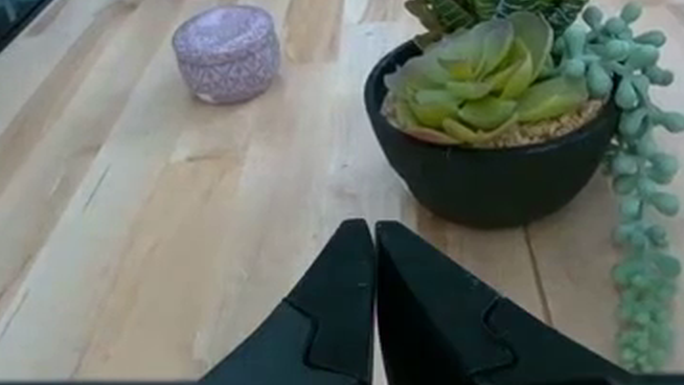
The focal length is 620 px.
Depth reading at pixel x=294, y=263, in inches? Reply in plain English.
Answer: Estimated at 10.5 inches.
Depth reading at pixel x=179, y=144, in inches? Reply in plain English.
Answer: Estimated at 13.7 inches.
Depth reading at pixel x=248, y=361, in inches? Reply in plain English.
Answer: Estimated at 2.4 inches.
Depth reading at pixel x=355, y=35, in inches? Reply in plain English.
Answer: Estimated at 16.4 inches.
